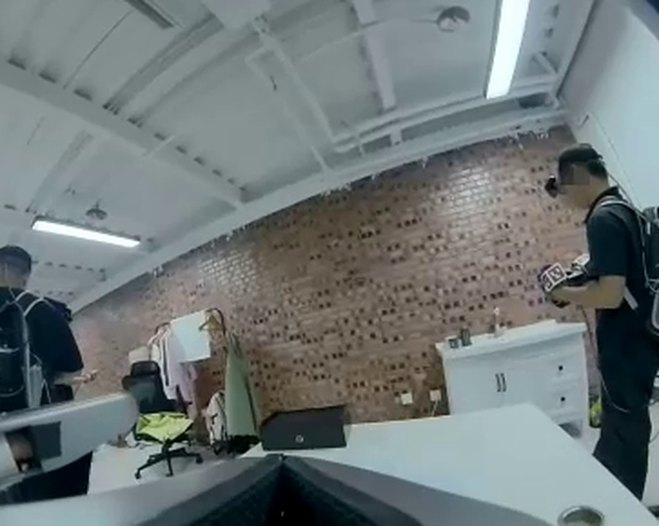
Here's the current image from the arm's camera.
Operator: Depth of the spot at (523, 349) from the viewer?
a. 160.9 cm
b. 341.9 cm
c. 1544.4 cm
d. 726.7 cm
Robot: a
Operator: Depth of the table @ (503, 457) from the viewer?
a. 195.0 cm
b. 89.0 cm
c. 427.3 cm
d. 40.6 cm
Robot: d
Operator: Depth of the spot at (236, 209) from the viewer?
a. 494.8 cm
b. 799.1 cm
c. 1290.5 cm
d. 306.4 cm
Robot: d
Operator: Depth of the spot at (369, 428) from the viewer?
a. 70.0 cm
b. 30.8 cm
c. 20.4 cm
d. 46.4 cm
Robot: a
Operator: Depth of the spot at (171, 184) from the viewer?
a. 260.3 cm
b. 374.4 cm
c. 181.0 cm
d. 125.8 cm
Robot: a
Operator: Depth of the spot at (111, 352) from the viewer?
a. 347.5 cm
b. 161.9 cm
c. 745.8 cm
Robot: a
